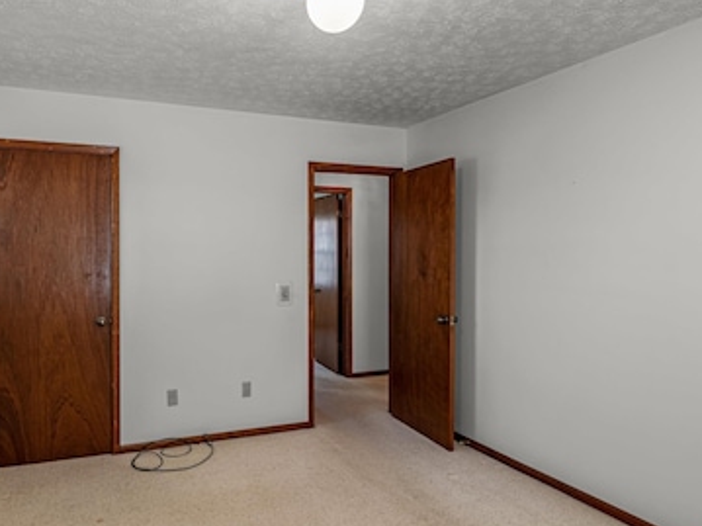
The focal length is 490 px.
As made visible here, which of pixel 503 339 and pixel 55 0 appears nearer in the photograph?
pixel 55 0

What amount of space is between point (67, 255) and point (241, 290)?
1.27 meters

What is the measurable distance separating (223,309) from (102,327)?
0.88m

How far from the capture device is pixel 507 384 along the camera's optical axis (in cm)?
358

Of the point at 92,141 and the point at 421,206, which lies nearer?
the point at 92,141

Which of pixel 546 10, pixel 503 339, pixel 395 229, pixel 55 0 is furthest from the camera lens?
pixel 395 229

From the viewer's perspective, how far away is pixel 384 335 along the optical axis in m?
6.03

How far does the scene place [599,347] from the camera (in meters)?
3.04

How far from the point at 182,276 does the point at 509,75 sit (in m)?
2.51

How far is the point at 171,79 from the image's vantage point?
2.85 m

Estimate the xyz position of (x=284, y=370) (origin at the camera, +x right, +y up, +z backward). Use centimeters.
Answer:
(-56, -85, -390)

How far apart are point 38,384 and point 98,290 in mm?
717

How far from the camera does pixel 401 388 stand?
4.26m

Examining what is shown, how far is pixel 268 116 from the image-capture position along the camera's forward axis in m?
3.75

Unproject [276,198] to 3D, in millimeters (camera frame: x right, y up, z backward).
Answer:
(-610, 507, -3806)

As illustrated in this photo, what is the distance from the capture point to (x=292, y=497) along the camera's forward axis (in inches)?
112

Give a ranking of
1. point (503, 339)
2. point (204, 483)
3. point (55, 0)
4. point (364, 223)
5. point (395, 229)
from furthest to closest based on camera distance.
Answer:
point (364, 223)
point (395, 229)
point (503, 339)
point (204, 483)
point (55, 0)

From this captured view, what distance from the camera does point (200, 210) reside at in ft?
11.5

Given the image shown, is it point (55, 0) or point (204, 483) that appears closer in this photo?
point (55, 0)

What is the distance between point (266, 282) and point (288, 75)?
1580mm

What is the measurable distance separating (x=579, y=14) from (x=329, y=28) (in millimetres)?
1337

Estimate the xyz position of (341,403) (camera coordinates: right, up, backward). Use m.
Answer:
(-0.14, -1.30, -4.70)

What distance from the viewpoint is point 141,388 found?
10.9 feet
